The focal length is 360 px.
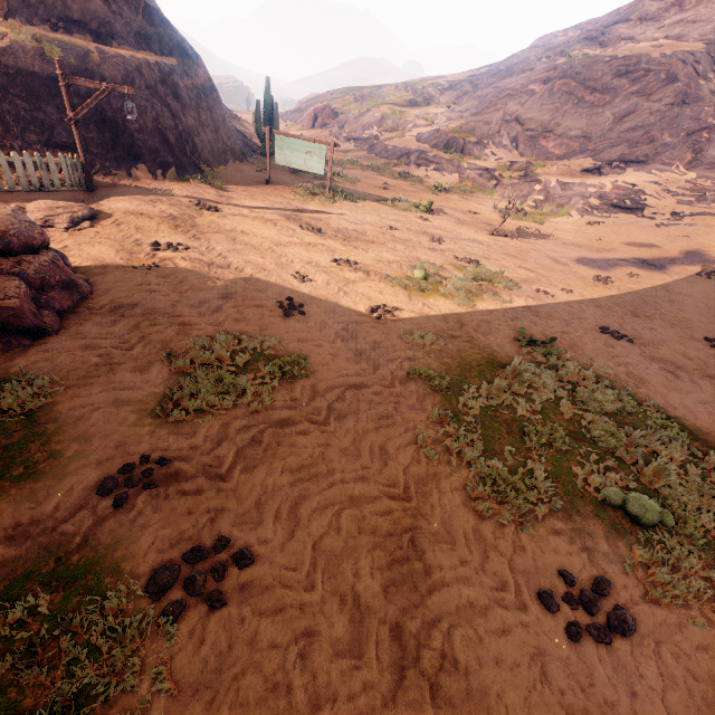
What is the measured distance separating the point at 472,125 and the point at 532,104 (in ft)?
15.5

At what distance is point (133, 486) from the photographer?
11.6ft

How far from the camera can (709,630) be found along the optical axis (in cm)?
345

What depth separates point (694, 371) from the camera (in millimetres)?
7973

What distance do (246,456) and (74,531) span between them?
1.60m

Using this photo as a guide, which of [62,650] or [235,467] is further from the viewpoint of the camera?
[235,467]

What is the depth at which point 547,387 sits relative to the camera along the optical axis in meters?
6.31

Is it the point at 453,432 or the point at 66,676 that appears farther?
the point at 453,432

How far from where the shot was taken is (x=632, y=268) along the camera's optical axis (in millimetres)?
13266

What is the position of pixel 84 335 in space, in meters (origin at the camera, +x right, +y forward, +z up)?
(-4.09, 5.35, 0.33)

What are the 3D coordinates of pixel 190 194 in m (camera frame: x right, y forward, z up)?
(-5.61, 12.00, 5.46)

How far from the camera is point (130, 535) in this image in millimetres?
3184

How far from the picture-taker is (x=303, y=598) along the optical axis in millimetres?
2986

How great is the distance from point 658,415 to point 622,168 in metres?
23.4

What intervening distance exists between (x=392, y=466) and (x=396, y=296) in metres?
5.05

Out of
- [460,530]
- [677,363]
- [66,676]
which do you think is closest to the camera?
[66,676]

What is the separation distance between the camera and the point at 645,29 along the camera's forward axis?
3259 centimetres

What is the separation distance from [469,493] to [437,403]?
1542 mm

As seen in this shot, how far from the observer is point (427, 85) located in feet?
151

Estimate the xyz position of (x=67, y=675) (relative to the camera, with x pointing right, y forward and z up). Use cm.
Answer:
(-194, 240, -213)

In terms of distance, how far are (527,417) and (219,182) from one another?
47.9ft

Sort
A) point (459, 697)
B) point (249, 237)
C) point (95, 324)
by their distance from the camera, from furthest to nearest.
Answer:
point (249, 237)
point (95, 324)
point (459, 697)

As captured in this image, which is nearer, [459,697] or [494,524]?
[459,697]
